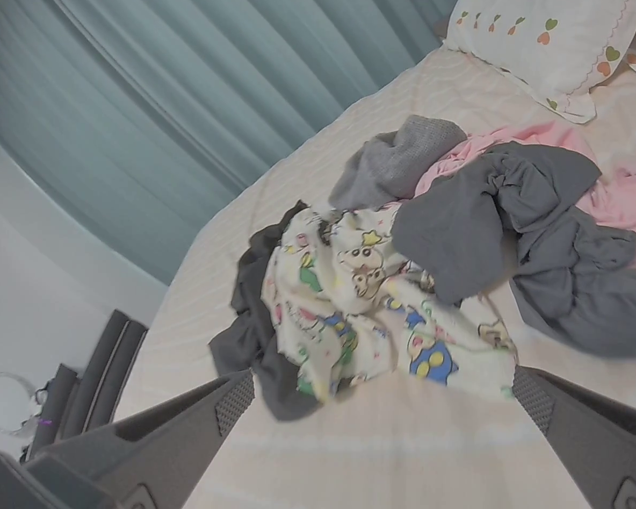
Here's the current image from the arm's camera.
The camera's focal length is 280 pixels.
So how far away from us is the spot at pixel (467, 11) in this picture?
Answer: 0.496 metres
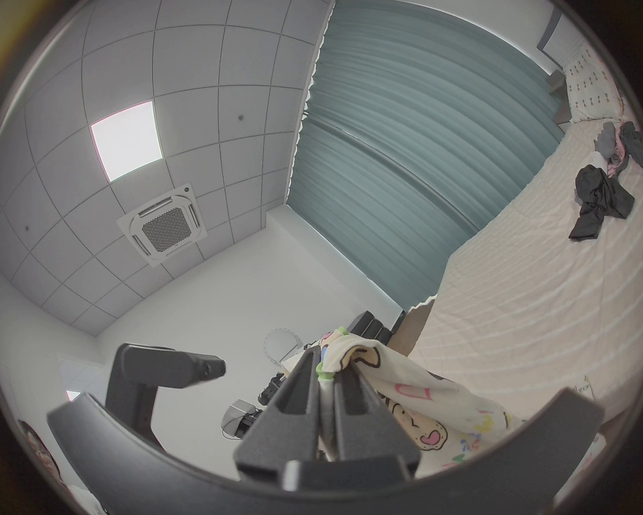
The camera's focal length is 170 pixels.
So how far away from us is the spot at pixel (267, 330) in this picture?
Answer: 2.325 metres
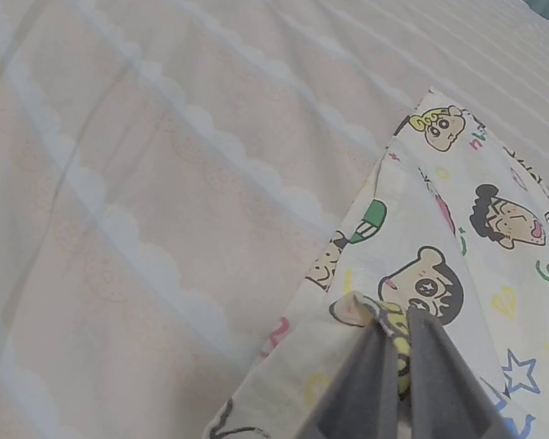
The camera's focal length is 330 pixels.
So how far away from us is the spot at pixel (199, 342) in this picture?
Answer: 0.144 metres
